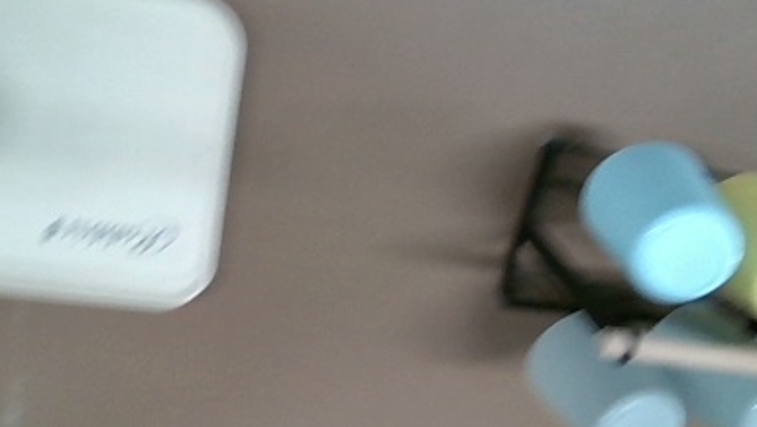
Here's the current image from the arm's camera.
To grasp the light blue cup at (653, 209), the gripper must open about 6.7 cm.
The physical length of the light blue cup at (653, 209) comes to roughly 10.0 cm.
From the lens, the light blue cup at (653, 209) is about 41.5 cm away.
